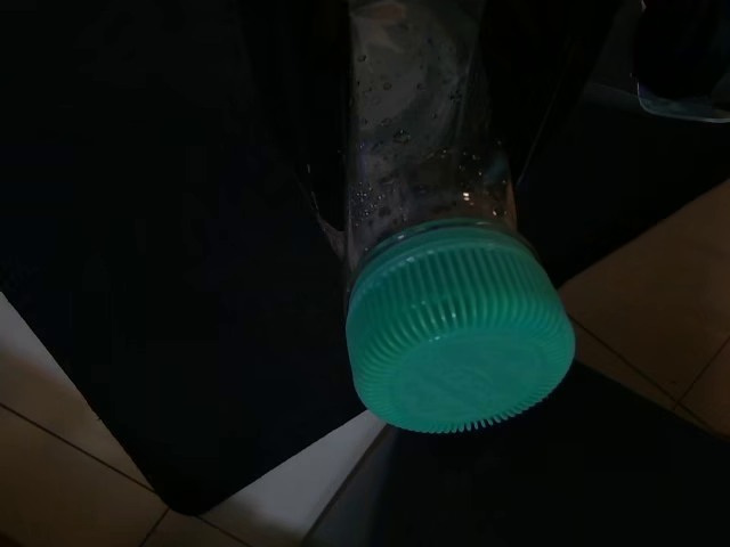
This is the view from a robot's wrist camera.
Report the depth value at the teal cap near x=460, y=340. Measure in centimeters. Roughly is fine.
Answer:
6 cm
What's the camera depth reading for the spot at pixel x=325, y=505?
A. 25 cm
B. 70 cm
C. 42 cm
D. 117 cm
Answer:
B. 70 cm
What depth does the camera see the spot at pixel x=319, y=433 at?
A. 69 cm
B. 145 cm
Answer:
A. 69 cm
